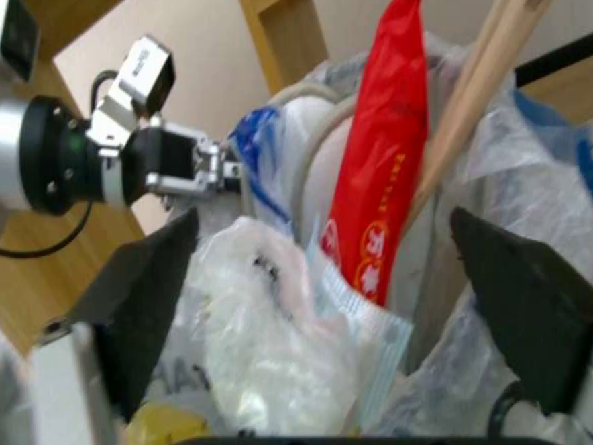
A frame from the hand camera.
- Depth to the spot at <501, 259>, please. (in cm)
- 9.7 centimeters.
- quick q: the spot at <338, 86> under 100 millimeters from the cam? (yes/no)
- No.
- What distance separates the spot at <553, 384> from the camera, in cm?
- 7.9 centimeters.
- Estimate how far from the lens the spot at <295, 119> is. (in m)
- 0.247 meters.
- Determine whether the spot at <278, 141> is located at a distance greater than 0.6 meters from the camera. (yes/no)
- No.
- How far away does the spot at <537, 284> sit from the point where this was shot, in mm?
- 82 millimeters.
